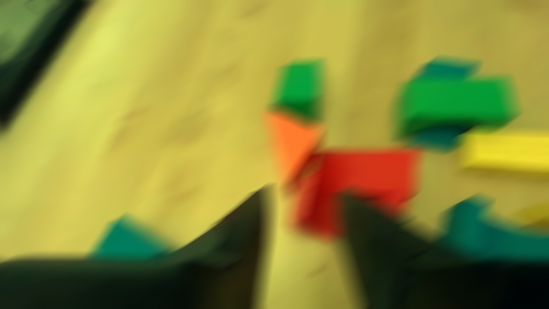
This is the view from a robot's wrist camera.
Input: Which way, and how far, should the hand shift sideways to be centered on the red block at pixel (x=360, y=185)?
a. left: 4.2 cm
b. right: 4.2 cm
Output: b. right: 4.2 cm
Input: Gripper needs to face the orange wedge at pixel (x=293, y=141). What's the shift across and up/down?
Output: left: 0.0 cm, then up: 0.5 cm
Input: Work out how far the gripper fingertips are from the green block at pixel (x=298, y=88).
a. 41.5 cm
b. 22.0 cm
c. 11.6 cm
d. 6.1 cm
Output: c. 11.6 cm
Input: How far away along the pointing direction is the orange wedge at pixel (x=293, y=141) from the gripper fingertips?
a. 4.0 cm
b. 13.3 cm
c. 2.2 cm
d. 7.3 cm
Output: d. 7.3 cm
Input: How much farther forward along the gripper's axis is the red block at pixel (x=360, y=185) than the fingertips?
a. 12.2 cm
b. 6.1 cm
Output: b. 6.1 cm
